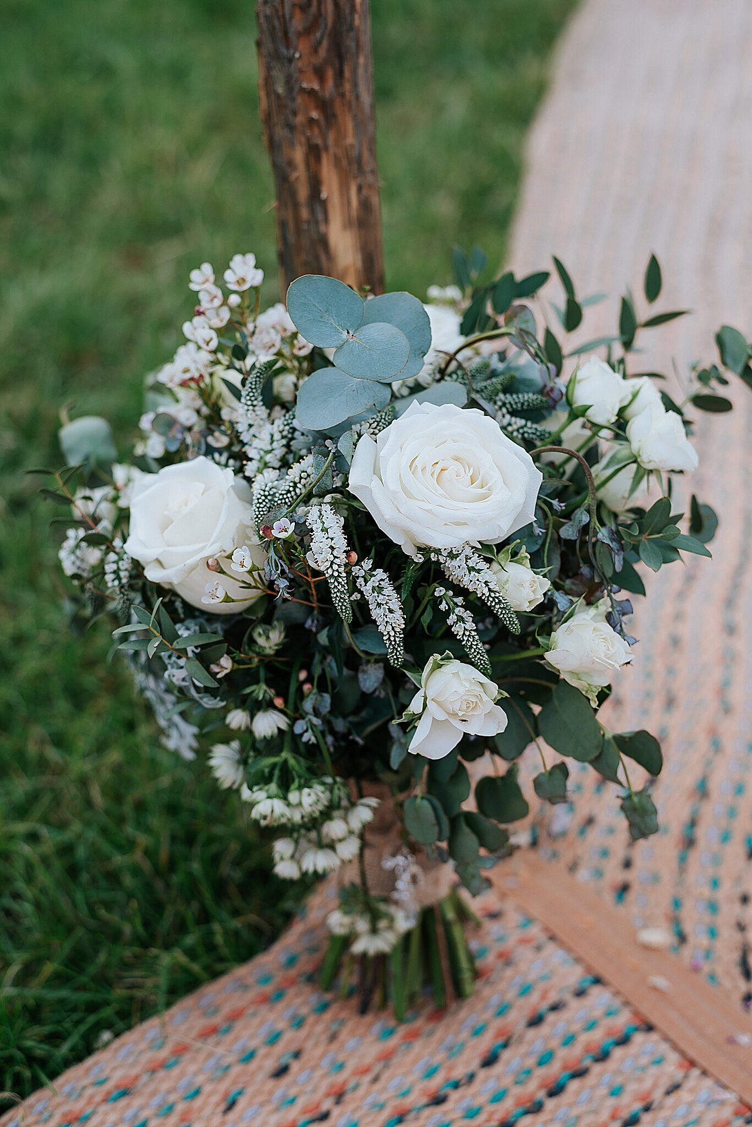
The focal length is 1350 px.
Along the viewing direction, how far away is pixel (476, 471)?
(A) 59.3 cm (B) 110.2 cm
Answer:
(A)
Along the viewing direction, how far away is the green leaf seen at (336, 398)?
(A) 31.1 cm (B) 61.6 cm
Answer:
(B)
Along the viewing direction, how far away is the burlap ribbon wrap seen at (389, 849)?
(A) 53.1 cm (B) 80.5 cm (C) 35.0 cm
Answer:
(B)
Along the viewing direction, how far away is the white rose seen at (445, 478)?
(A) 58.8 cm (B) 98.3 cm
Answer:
(A)
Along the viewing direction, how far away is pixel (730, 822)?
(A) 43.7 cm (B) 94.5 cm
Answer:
(B)
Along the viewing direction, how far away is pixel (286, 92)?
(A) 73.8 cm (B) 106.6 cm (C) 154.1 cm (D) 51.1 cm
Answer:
(A)
